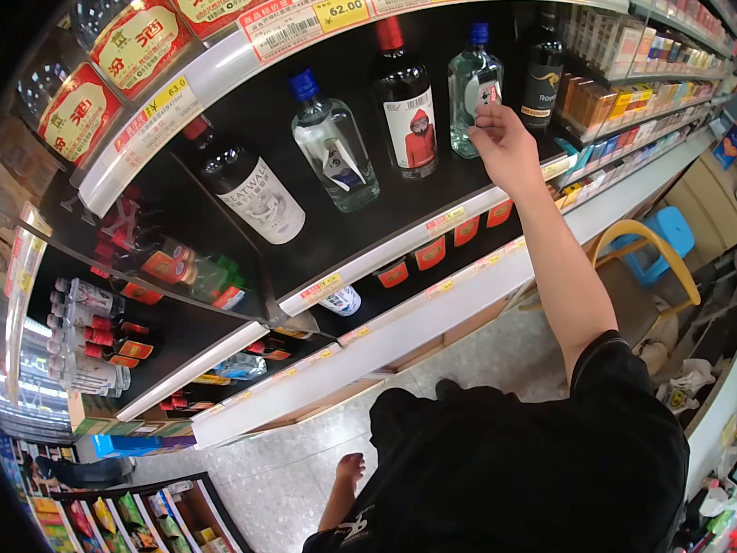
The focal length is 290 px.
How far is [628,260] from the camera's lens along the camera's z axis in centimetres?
104.6

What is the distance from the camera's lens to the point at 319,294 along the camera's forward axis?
1.356 feet

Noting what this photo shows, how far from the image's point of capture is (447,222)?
396 millimetres

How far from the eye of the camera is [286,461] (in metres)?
1.363

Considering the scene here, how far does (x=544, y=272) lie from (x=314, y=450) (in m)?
1.522

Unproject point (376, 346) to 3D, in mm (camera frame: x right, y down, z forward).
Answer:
(18, 171, 680)

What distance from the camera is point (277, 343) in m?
0.648

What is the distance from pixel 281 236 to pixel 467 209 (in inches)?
10.67

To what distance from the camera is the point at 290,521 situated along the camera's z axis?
1.174 m

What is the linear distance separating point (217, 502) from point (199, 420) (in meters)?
1.336

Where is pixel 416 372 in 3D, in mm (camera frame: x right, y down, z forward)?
(242, 494, 1394)

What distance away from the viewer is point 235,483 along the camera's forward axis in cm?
135.0

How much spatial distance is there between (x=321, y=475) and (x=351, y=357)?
3.364 ft

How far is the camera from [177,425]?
2.205 ft

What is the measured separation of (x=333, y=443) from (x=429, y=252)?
1244 mm

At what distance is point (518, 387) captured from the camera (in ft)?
3.940

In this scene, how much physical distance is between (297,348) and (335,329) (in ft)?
0.381

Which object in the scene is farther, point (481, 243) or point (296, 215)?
point (481, 243)

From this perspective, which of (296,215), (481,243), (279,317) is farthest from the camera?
(481,243)

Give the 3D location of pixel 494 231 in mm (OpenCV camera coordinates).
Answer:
(343, -126, 720)

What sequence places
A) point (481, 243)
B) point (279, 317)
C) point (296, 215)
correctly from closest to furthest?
point (296, 215), point (279, 317), point (481, 243)
